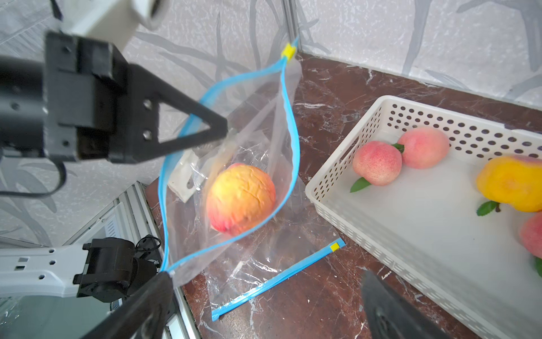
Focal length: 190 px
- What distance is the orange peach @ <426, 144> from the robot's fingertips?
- 36.4 cm
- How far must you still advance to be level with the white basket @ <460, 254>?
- 14.1 cm
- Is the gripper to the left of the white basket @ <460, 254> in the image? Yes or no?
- Yes
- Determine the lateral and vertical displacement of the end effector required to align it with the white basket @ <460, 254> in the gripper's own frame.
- 29.1 cm right; 14.3 cm down
